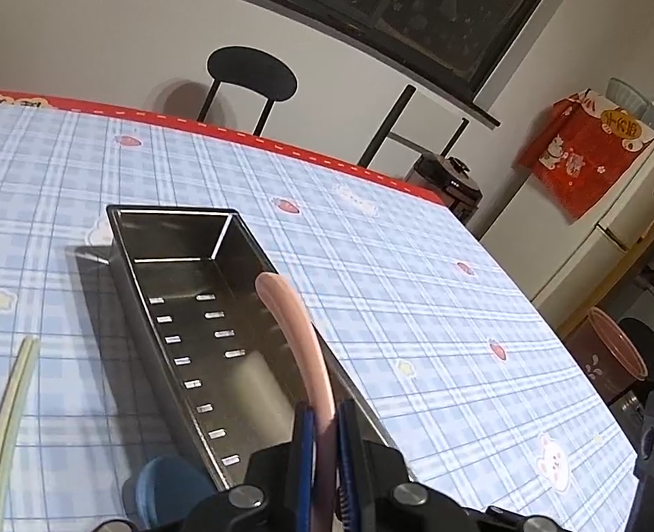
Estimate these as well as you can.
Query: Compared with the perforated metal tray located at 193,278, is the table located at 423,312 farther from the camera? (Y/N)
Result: Y
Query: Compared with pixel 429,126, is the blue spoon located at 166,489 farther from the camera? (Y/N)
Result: N
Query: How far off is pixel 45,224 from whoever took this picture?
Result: About 24.3 centimetres.
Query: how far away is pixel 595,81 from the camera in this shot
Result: Pixel 595,81 sits about 165.8 centimetres away.
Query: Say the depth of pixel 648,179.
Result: Depth: 135.1 centimetres.
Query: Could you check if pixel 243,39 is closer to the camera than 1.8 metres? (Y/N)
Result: Y
